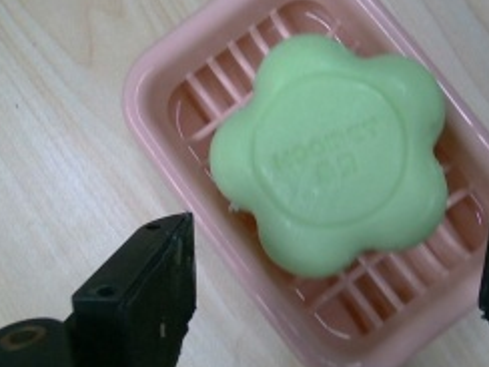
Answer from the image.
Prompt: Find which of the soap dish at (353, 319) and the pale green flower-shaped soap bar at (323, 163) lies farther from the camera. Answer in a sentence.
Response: It would be the soap dish.

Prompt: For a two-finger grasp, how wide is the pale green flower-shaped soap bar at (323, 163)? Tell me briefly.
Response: roughly 0.057 m

